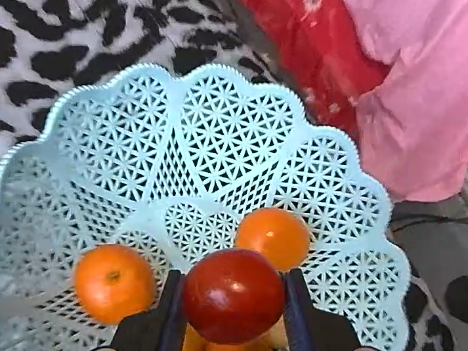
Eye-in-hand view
To get the glossy round red fruit at pixel (233, 297) onto the basket at pixel (153, 161), is the required image direction down or up?
=> up
Which way does the basket at pixel (153, 161) need to move relative to the camera to reach the glossy round red fruit at pixel (233, 297), farther or closer?
=> closer
Would the basket at pixel (153, 161) need to be nudged right or left to be horizontally centred in the image?
=> right
To bring the glossy round red fruit at pixel (233, 297) to the basket at pixel (153, 161), is the motion to the right or to the left in the image?
=> left
Does the glossy round red fruit at pixel (233, 297) have a width smaller than 10 mm?
=> no
